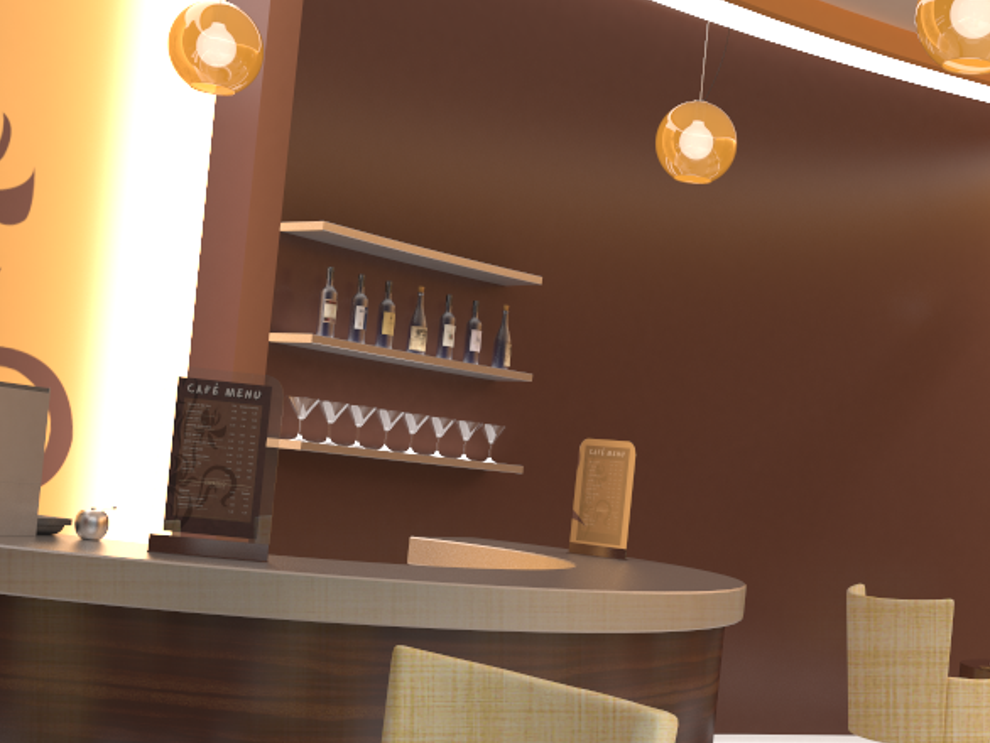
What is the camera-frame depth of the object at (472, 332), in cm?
672.8
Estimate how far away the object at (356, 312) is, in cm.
621.4
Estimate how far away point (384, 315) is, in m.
6.304
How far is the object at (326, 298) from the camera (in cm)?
607.4
